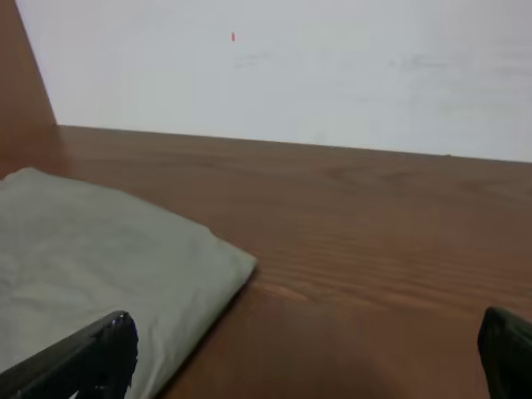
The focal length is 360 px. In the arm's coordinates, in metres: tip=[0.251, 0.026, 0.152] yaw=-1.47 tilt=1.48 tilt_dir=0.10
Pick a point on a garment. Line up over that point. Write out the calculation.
Garment: at (65, 276)
Spot straight below the gripper: below the image
Gap right in the image: about -0.161 m
Gap up in the image: about 0.123 m
Image right, in the arm's axes = (cos(yaw), sin(yaw)) = (cos(-1.47), sin(-1.47)) = (0.101, -0.995)
Image up, in the arm's axes = (-sin(yaw), cos(yaw)) = (0.995, 0.101)
Move = gap right * image right + gap up * image up = -0.161 * (0.101, -0.995) + 0.123 * (0.995, 0.101) = (0.106, 0.173) m
New position = tip + move = (0.251, 0.026) + (0.106, 0.173) = (0.357, 0.199) m
Distance to move = sqrt(0.106^2 + 0.173^2) = 0.203 m
Lined up before the move (within 0.02 m)? 0.203 >= 0.02, so no
